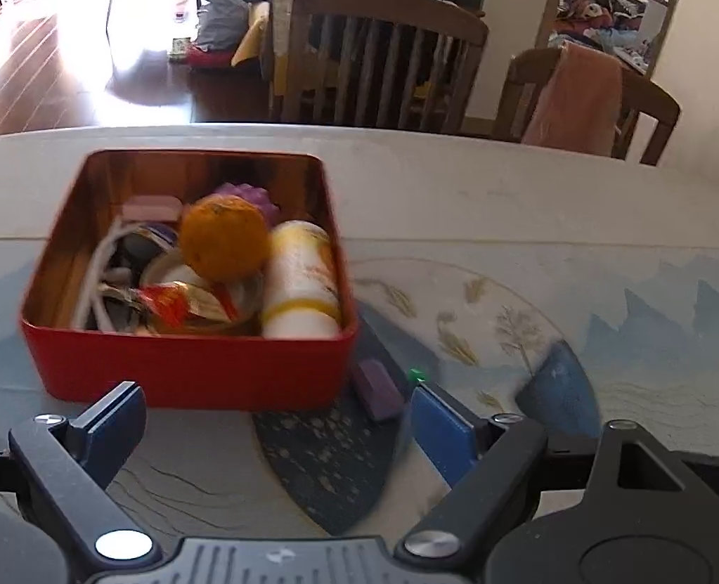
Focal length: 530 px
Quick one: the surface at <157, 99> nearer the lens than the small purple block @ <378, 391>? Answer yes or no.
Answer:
no
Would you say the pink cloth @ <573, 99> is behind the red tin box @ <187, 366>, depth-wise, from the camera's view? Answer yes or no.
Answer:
yes
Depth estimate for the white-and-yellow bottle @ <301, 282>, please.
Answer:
11.9 inches
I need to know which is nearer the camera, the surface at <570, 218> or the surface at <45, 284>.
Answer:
the surface at <45, 284>
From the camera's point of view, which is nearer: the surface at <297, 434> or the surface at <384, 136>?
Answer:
the surface at <297, 434>
